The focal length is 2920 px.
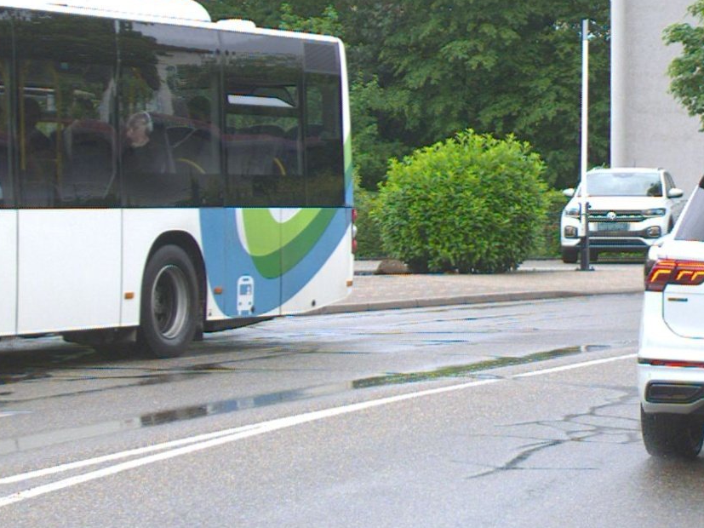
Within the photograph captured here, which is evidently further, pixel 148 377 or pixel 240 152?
pixel 240 152

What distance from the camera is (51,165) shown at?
24531 millimetres

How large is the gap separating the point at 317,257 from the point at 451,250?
1384 cm

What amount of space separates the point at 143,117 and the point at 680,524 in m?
14.3

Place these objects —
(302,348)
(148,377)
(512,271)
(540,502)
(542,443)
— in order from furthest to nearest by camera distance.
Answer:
(512,271) → (302,348) → (148,377) → (542,443) → (540,502)

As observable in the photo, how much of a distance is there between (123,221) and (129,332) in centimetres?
118

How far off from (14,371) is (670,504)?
920 centimetres

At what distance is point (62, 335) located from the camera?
21775 millimetres

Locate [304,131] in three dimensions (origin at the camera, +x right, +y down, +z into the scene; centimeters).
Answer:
(-43, -120, 2661)

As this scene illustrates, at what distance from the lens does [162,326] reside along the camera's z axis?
2307 cm

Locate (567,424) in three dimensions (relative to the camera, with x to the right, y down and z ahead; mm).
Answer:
(1291, 958, 17526)

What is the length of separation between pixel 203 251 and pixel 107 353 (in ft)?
4.69

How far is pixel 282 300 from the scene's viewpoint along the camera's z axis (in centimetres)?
2476

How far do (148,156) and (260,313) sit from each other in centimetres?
175

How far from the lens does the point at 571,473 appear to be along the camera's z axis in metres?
14.9

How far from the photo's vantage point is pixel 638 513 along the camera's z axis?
13520 mm

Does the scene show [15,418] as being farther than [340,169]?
No

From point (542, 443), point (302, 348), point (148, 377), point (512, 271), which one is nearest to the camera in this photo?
point (542, 443)

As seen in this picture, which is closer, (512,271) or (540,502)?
(540,502)

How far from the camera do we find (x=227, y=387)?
20.2 m

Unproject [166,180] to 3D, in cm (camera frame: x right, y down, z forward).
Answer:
(-148, -66, 2325)

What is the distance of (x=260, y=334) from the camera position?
27.1 metres

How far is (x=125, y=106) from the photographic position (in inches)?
1049
